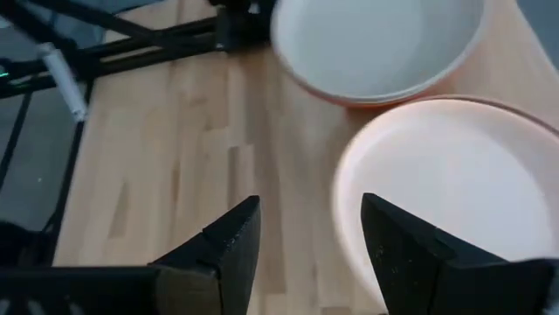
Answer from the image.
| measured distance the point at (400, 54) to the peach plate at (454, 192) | 14.2 cm |
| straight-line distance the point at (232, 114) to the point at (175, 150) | 12.2 cm |
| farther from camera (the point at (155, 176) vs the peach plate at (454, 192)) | The point at (155, 176) |
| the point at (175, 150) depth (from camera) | 50.7 cm |
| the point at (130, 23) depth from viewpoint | 51.5 cm |
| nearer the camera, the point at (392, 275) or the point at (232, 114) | The point at (392, 275) |
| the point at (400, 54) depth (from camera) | 28.0 cm |
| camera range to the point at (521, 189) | 22.1 cm |
